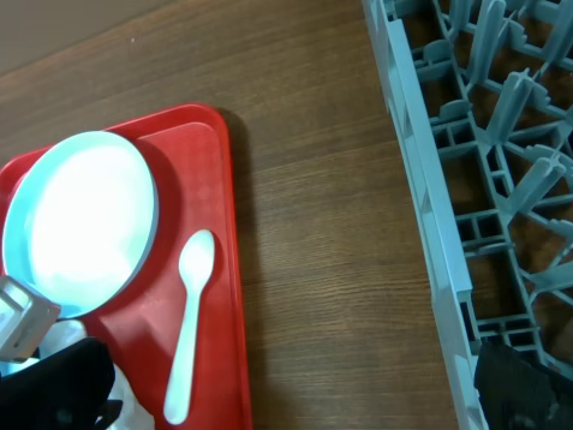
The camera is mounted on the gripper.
Distance between end-effector fingertips and the grey dishwasher rack near (536, 144), in centimetres? Format: JSON
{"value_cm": 24.1}
